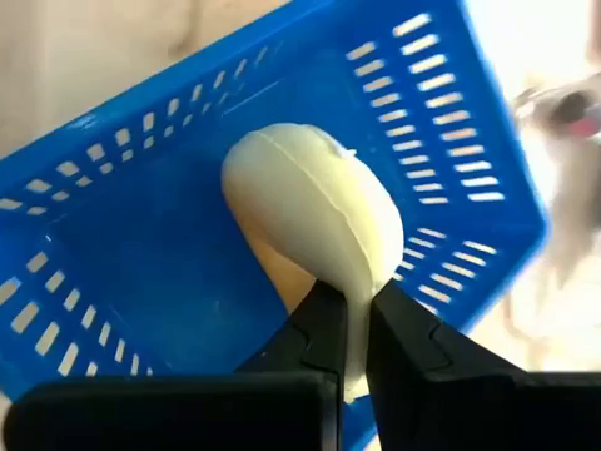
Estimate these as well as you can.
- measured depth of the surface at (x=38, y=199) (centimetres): 10.9
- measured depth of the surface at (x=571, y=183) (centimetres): 24.4
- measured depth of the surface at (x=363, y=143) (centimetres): 17.3
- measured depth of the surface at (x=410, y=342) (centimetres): 6.6
